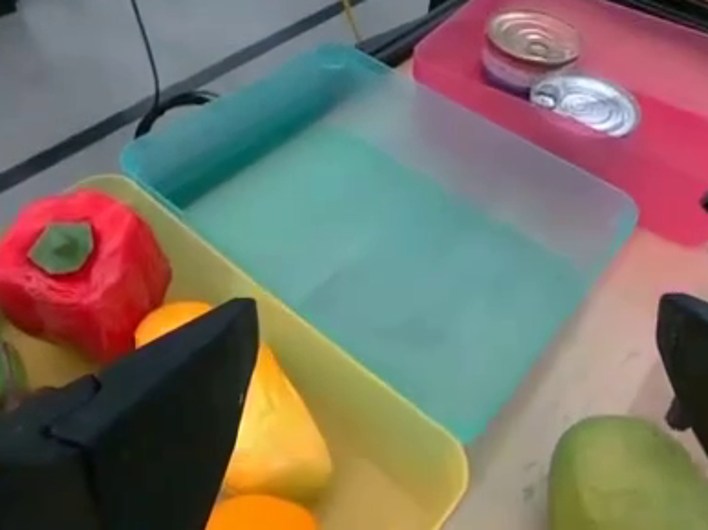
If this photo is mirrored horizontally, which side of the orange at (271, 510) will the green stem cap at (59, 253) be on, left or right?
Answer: Right.
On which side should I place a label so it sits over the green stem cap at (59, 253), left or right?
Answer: Left.
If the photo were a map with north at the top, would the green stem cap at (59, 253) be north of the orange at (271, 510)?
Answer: Yes.
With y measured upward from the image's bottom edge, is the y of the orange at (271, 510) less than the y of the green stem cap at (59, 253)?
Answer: Yes.
